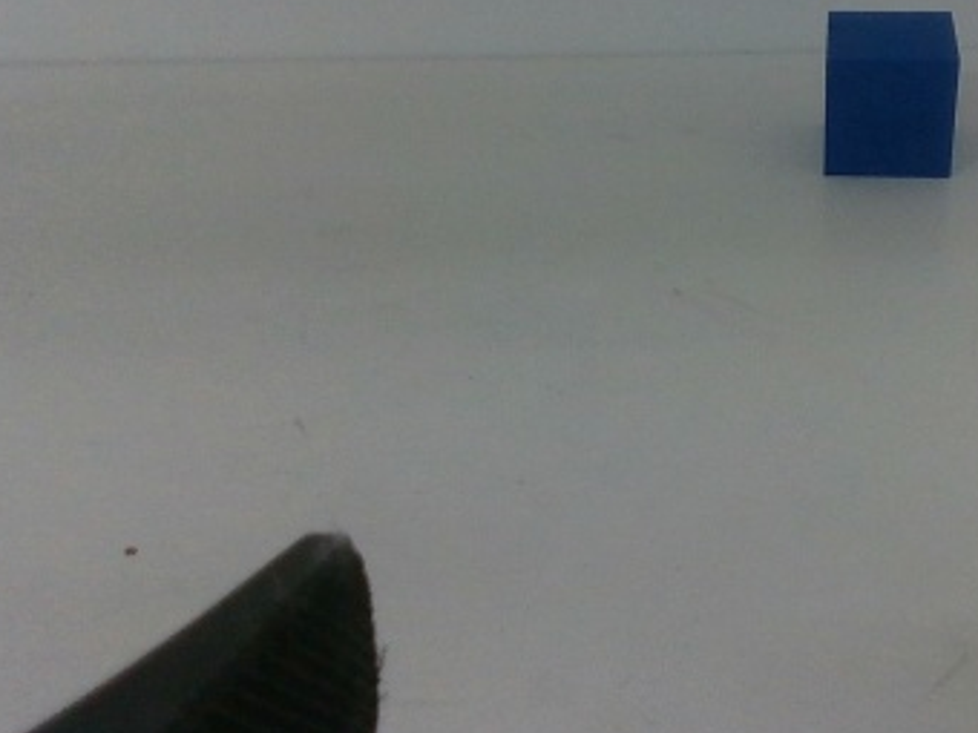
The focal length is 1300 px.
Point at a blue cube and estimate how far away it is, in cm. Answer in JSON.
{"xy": [893, 93], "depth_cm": 49.6}
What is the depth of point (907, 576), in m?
0.326
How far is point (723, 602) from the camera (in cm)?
32.0
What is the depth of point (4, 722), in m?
0.295
